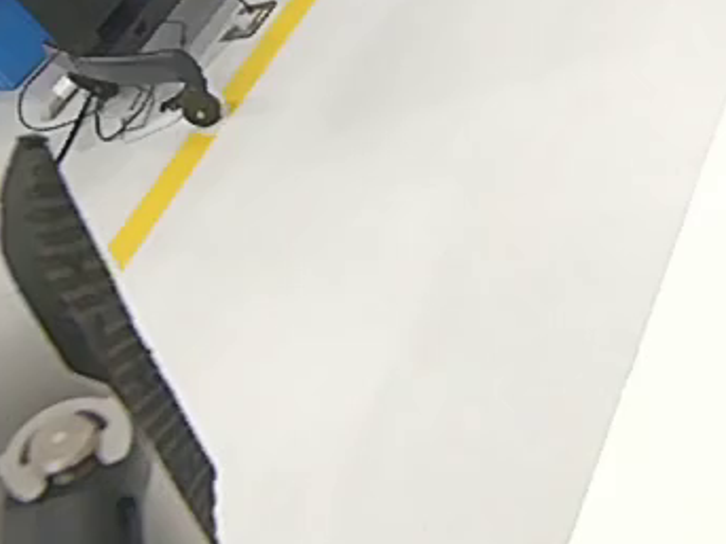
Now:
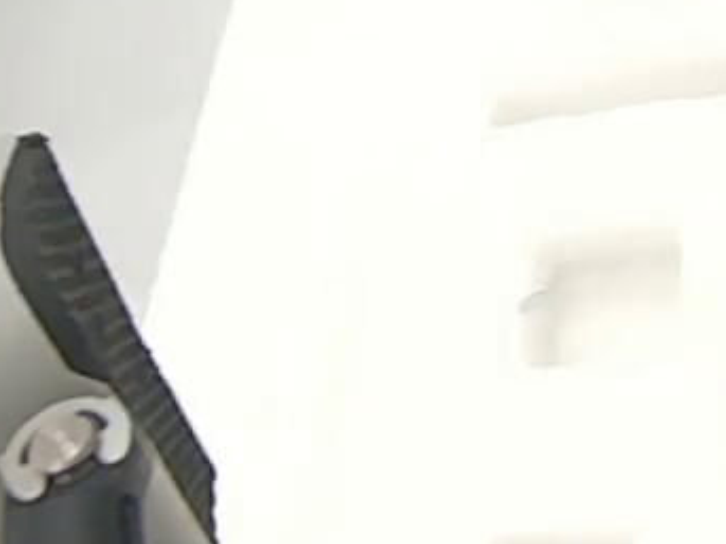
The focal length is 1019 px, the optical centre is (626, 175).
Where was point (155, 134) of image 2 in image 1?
[564, 79]
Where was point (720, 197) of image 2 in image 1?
out of view
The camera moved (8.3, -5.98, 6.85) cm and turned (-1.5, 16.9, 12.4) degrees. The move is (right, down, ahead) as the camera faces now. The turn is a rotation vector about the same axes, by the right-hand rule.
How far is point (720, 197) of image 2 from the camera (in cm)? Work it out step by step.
Same point in image 1: out of view, so can't triangulate
Depth: about 31.4 cm
